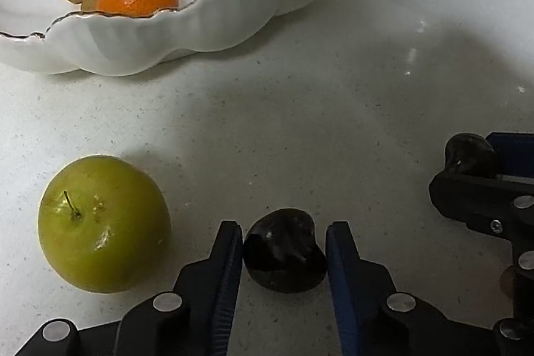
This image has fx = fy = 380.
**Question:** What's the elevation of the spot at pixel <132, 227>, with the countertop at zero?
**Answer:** 3.6 centimeters

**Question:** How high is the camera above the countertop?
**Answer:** 13.8 centimeters

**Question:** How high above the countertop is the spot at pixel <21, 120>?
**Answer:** 0.0 centimeters

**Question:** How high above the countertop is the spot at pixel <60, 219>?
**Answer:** 4.1 centimeters

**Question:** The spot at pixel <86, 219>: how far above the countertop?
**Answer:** 4.1 centimeters

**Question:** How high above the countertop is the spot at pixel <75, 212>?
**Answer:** 4.2 centimeters

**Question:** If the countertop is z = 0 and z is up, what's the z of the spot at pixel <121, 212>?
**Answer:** 3.9 centimeters

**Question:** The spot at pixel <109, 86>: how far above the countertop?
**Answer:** 0.0 centimeters

